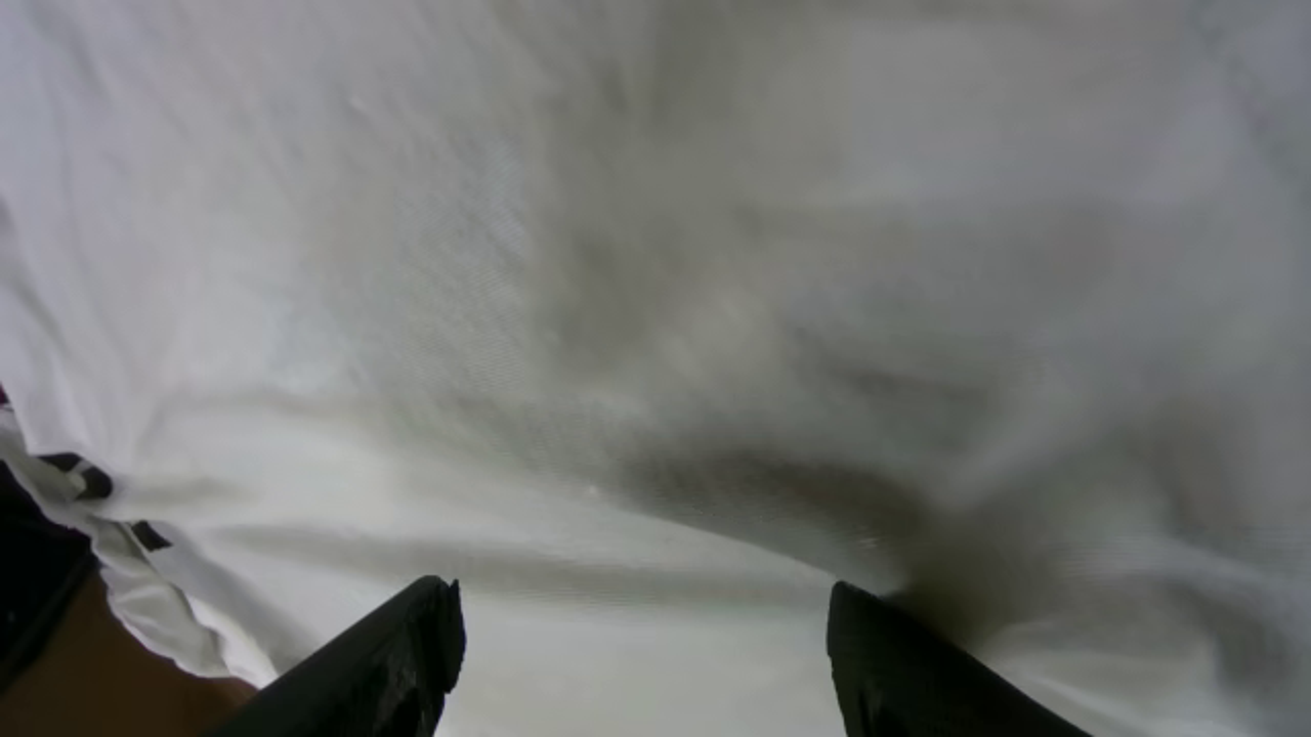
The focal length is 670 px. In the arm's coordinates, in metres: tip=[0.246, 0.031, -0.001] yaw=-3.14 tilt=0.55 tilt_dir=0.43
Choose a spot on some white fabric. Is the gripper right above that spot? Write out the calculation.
White fabric: pixel (636, 310)
Where the gripper would land: (694, 537)
Gap right in the picture ≈ -0.011 m
Gap up in the picture ≈ 0.039 m
Picture right, in the arm's axes = (cos(yaw), sin(yaw)) = (cos(-3.14), sin(-3.14)) = (-1.000, -0.002)
Picture up, in the arm's axes = (-sin(yaw), cos(yaw)) = (0.002, -1.000)
Move = gap right × picture right + gap up × picture up = -0.011 × (-1.000, -0.002) + 0.039 × (0.002, -1.000) = (0.011, -0.039) m
New position = tip + move = (0.246, 0.031) + (0.011, -0.039) = (0.257, -0.008) m
Length of the move = √(0.011² + (-0.039)²) = 0.041 m
Lined up (within 0.02 m)? 0.041 ≥ 0.02, so no
